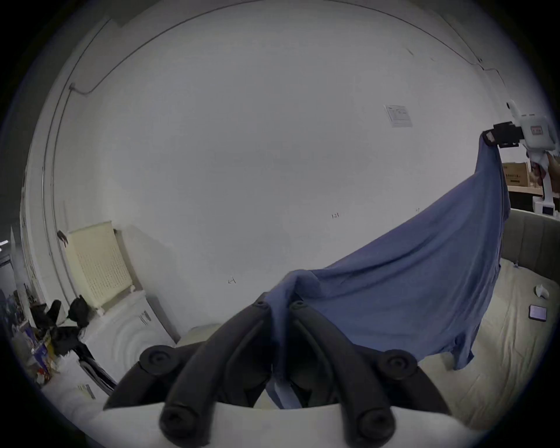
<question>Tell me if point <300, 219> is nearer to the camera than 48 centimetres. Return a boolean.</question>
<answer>false</answer>
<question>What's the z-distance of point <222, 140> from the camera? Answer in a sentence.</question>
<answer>From the viewpoint of this photo, point <222, 140> is 76.8 centimetres away.</answer>
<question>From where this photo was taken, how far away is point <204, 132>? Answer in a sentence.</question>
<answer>The camera depth at point <204, 132> is 75.6 centimetres.</answer>
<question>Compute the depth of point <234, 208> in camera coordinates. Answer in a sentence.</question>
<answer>The camera depth at point <234, 208> is 81.9 centimetres.</answer>
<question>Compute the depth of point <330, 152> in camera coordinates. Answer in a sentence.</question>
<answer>From where the picture was taken, point <330, 152> is about 78.6 centimetres away.</answer>
